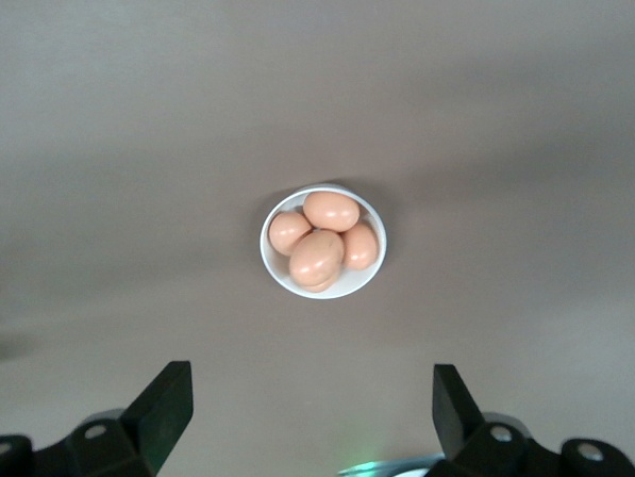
The gap from the gripper tips to the brown egg located at (334,211) is around 23 cm.
The gap from the gripper tips to the white bowl located at (351,280) is around 25 cm.
